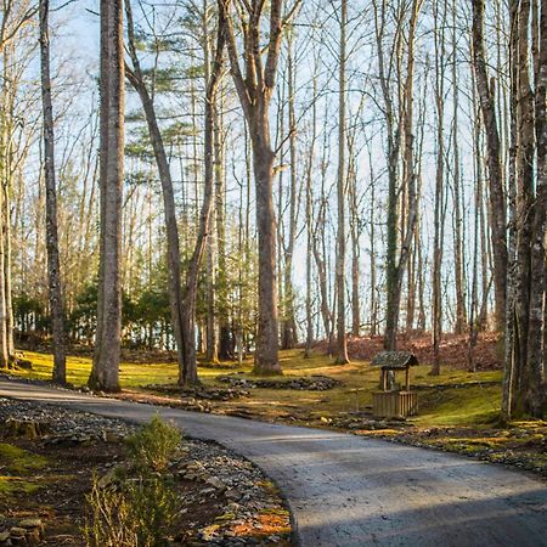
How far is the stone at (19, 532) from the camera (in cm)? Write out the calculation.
Edge pixels: (9, 532), (27, 532)
Actual span: about 15.7 cm
Span in pixels = 27 - 9 = 18 px
Focal length: about 650 px
Distance from the camera = focal length * actual span / span in pixels = 650 * 15.7 / 18 = 566.9 cm
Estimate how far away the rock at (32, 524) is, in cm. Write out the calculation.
Edge pixels: (18, 524), (43, 524)
Actual span: about 22.8 cm
Span in pixels = 43 - 18 = 25 px
Distance from the camera = focal length * actual span / span in pixels = 650 * 22.8 / 25 = 592.8 cm
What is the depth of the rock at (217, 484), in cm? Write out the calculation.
Edge pixels: (208, 478), (226, 489)
Actual span: about 23.3 cm
Span in pixels = sqrt((226 - 208)^2 + (489 - 478)^2) = 21 px
Distance from the camera = focal length * actual span / span in pixels = 650 * 23.3 / 21 = 721.2 cm
